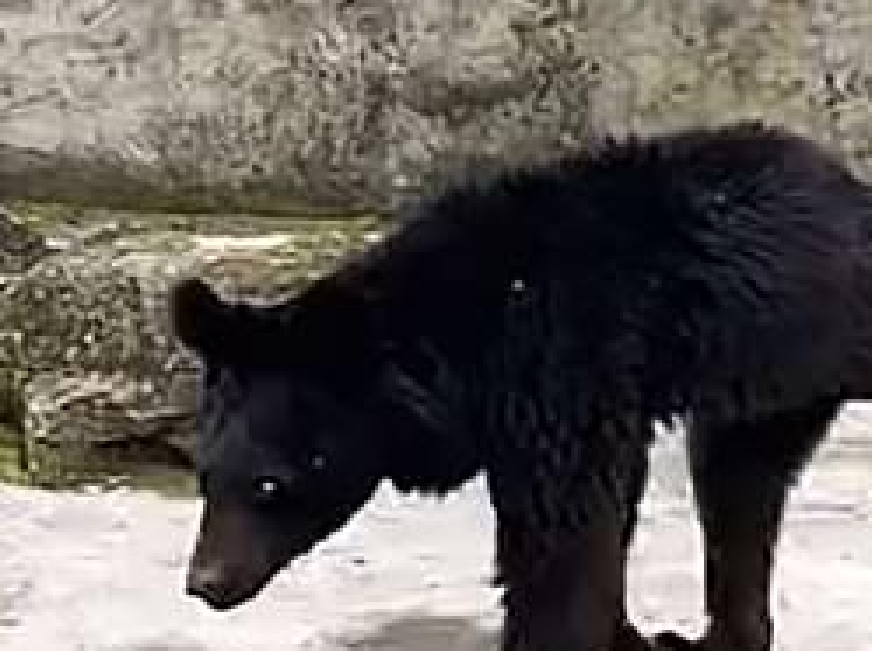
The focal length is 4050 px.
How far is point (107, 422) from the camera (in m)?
6.301
